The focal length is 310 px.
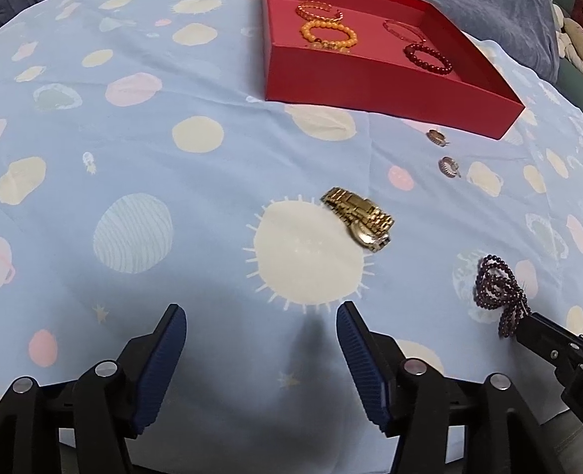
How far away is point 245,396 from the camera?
0.125 m

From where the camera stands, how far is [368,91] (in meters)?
0.206

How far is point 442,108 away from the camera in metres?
0.220

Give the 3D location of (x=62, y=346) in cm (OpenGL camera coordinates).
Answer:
(-11.2, -5.7, -11.5)

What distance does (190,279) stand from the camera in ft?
0.475

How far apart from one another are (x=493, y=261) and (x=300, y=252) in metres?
0.140

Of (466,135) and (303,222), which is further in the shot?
(466,135)

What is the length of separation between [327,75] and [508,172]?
0.623 ft

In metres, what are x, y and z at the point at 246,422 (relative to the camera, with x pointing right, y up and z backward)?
(-0.018, -0.084, -0.120)

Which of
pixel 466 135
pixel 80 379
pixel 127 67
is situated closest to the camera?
pixel 80 379

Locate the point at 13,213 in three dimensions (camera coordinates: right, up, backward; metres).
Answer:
(-0.177, 0.014, -0.137)

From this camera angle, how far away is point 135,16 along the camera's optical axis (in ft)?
0.864

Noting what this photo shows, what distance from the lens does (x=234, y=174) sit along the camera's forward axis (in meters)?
0.177

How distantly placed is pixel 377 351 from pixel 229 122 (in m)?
0.169

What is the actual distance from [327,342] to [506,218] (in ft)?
0.589

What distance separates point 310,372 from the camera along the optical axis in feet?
0.443

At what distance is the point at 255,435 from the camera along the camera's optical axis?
118mm

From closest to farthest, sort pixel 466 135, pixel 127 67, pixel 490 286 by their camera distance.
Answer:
pixel 490 286 → pixel 127 67 → pixel 466 135

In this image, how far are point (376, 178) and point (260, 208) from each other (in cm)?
8.0

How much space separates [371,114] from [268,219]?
0.129 m

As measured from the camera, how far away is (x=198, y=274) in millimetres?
147

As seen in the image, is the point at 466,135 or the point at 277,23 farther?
the point at 277,23
